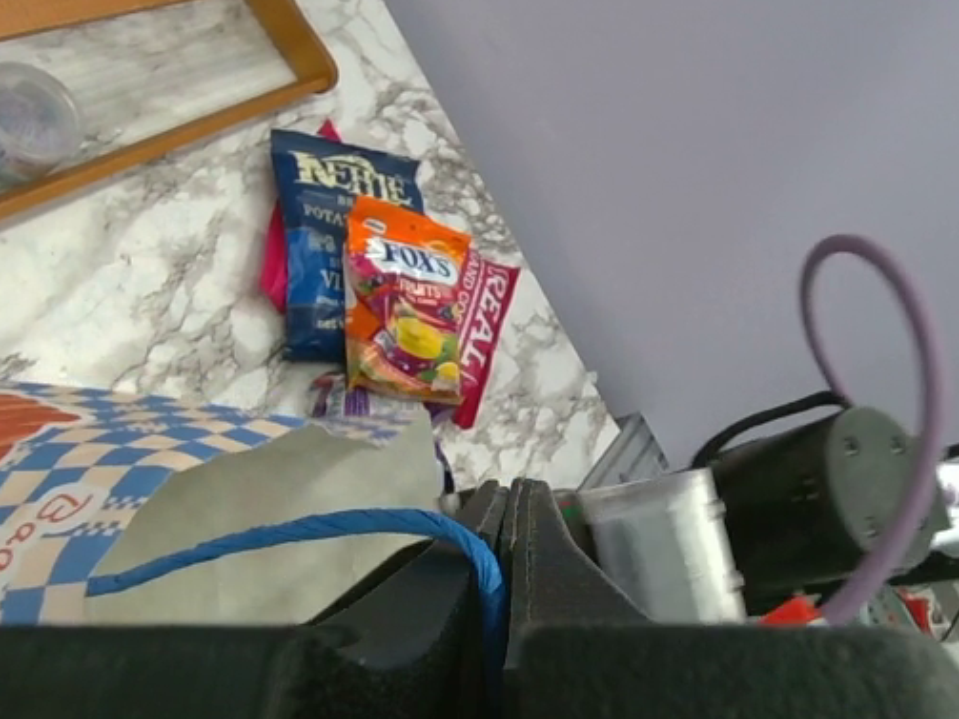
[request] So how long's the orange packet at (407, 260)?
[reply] 166 millimetres.
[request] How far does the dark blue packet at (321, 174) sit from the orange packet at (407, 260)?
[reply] 105 millimetres.
